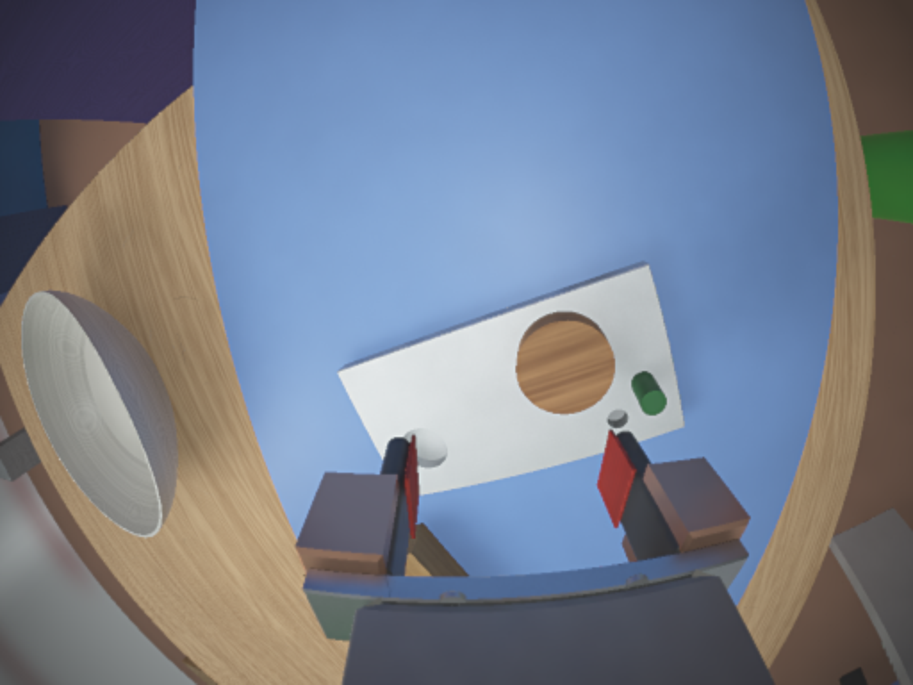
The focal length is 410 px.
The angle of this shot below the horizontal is 68°.
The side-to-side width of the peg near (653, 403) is 0.010 m.
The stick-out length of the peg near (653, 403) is 0.017 m.
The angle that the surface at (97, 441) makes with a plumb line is 41°.
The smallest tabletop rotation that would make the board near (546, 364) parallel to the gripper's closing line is 22°.
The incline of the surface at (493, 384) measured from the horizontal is 0°.
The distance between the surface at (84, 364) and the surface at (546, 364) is 0.318 m.
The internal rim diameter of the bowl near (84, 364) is 0.165 m.
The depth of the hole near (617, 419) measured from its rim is 0.007 m.
